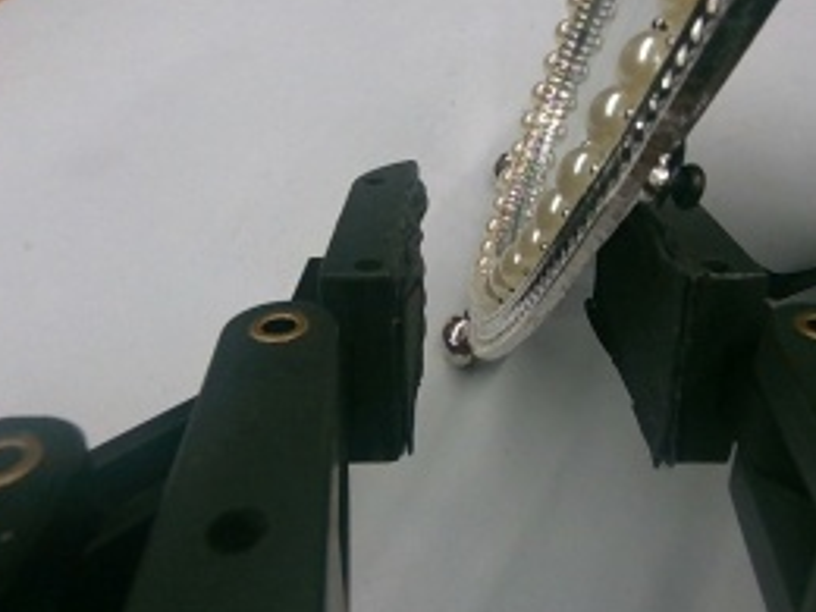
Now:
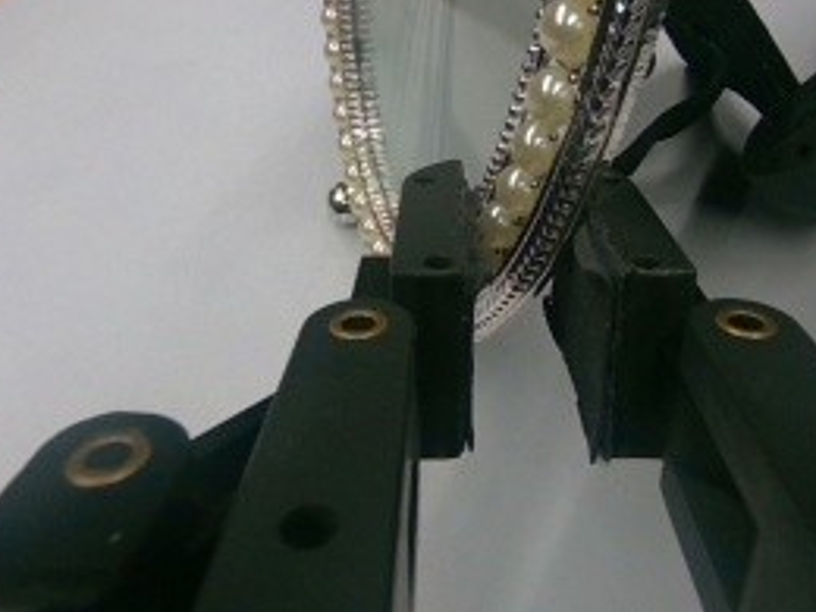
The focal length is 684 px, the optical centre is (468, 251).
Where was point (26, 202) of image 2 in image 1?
[72, 176]
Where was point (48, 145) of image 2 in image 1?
[96, 122]
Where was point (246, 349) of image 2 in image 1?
hidden
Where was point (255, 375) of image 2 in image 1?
hidden
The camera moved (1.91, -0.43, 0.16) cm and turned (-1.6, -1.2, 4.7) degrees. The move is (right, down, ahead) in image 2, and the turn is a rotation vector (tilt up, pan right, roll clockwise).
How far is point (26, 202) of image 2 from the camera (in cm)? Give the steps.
In image 1: (72, 176)
Lens distortion: small
Corrected for the turn = (72, 176) rotated by (1.6, 1.2, -4.7) degrees = (84, 190)
Disparity in x = 84 − 26 = 58 px
Pixels from centre = 84 − 468 = -384 px
Depth = (focal length × move right − pixels from centre × move ahead) / disparity = (684 × 1.91 − (-384) × 0.16) / 58 = (1306.44 − (-61.44)) / 58 = 1367.88 / 58 = 23.6 cm
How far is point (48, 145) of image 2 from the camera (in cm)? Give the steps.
In image 1: (96, 122)
Lens distortion: small
Corrected for the turn = (96, 122) rotated by (1.6, 1.2, -4.7) degrees = (103, 134)
Disparity in x = 103 − 48 = 55 px
Pixels from centre = 103 − 468 = -365 px
Depth = (focal length × move right − pixels from centre × move ahead) / disparity = (684 × 1.91 − (-365) × 0.16) / 55 = (1306.44 − (-58.4)) / 55 = 1364.84 / 55 = 24.8 cm
